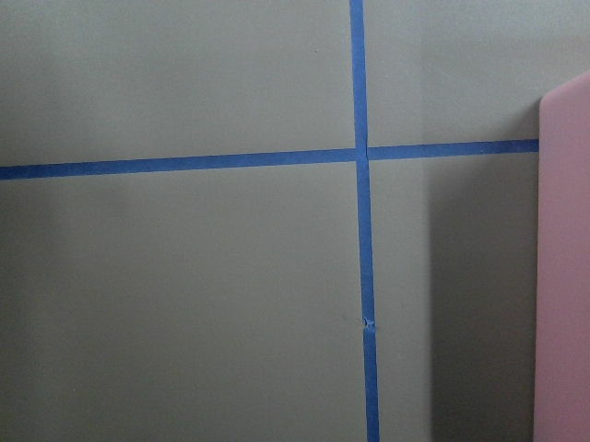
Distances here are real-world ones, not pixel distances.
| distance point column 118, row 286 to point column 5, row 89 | 172 millimetres |
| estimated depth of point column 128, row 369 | 344 millimetres |
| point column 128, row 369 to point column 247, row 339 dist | 99 millimetres |
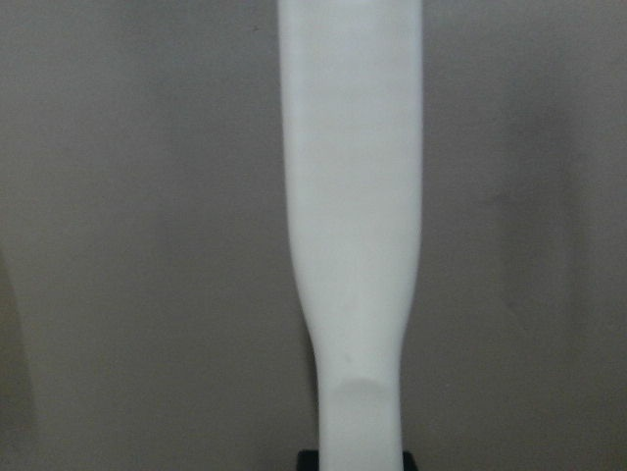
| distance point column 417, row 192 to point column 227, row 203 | 152 millimetres |
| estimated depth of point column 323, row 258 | 121 millimetres |
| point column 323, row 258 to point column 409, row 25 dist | 65 millimetres |
